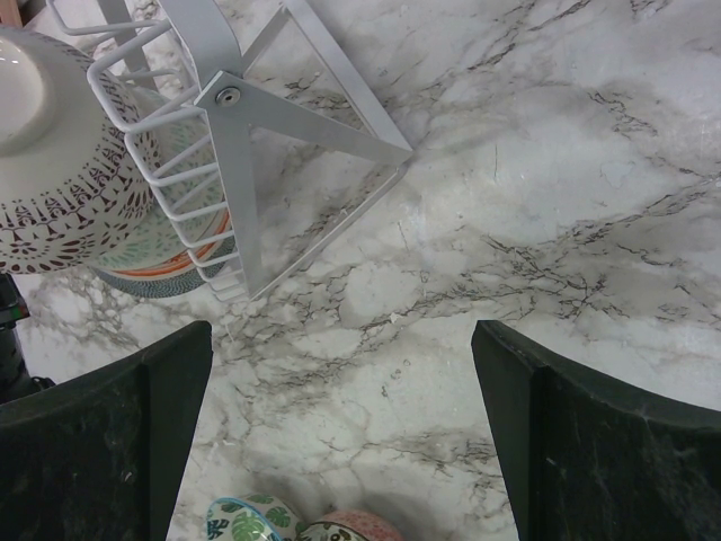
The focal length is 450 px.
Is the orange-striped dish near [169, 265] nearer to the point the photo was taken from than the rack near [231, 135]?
No
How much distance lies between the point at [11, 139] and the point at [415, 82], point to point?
Looks like 22.9 centimeters.
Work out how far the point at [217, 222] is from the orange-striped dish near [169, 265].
It comes to 5.6 centimeters.
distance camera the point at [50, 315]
65.9 centimeters or so.
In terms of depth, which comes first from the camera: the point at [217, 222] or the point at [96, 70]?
The point at [96, 70].
